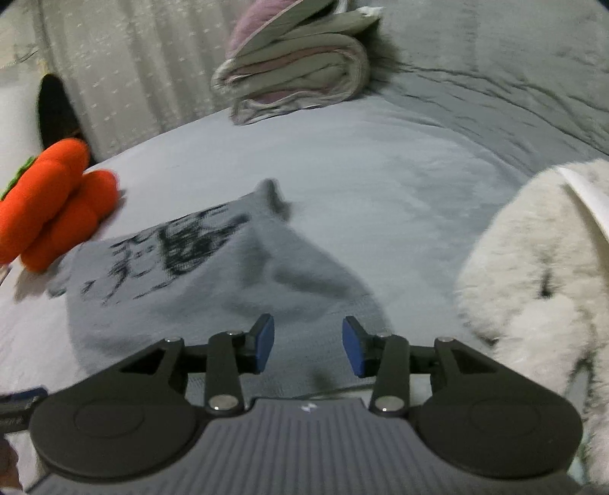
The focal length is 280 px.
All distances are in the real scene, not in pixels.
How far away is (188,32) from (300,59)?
5.496ft

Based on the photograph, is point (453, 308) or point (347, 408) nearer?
point (347, 408)

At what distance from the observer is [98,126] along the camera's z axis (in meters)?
1.77

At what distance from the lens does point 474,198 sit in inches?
11.39

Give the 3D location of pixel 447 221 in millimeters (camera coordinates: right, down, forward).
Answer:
(149, -32, 277)

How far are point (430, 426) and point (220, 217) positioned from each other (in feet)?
1.09

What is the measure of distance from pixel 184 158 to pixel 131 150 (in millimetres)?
765

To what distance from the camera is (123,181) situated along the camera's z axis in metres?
0.73

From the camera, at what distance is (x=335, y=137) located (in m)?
0.53

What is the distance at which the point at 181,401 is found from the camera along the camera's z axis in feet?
0.18

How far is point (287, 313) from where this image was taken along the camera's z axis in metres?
0.24

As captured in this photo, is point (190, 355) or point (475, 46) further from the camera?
point (475, 46)

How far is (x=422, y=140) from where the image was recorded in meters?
0.42

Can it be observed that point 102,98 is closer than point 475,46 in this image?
No

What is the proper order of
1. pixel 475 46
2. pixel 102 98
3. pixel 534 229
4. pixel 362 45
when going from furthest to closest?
pixel 102 98 → pixel 362 45 → pixel 475 46 → pixel 534 229

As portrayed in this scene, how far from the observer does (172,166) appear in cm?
67.3

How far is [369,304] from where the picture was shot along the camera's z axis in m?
0.23

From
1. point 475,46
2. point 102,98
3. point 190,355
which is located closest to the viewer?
point 190,355

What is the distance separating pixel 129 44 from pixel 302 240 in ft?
8.13

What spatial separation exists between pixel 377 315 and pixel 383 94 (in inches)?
28.35

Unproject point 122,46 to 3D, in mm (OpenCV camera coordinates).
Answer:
(-1500, -1665, 1456)

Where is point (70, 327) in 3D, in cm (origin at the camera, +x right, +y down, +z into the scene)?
(-32.8, 10.5, 27.9)

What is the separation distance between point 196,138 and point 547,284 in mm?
990
